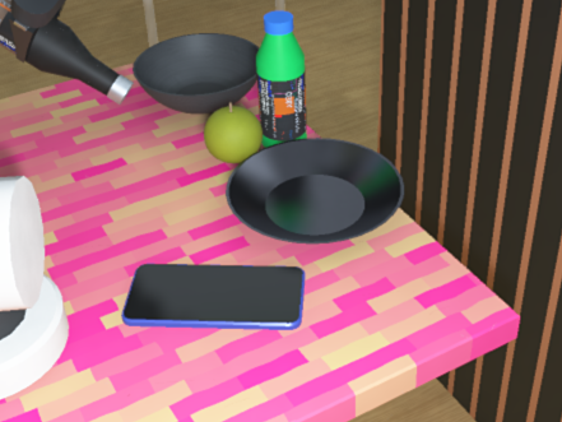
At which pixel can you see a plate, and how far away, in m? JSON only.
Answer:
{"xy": [315, 190], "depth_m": 0.883}

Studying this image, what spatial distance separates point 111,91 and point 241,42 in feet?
0.595

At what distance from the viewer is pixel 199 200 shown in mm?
885

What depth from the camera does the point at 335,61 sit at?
2.475 meters

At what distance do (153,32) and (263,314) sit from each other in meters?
1.921

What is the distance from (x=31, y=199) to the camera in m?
0.690

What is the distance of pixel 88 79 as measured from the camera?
38.30 inches

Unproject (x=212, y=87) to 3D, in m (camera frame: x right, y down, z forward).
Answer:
(-0.084, -0.151, 1.059)

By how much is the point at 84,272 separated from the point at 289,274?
7.50 inches

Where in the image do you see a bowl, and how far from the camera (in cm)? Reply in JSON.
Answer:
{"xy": [198, 72], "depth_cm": 107.8}

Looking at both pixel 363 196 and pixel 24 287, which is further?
pixel 363 196

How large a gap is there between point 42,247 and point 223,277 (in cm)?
16.0

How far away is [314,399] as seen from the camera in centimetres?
67.7

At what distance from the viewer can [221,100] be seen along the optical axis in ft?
3.190

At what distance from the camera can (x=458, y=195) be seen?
1279 mm

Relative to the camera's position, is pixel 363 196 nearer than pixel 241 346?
No

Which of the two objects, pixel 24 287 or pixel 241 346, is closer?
pixel 24 287

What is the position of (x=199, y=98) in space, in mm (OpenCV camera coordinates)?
(-91, -124, 960)

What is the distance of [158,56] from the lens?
1060mm
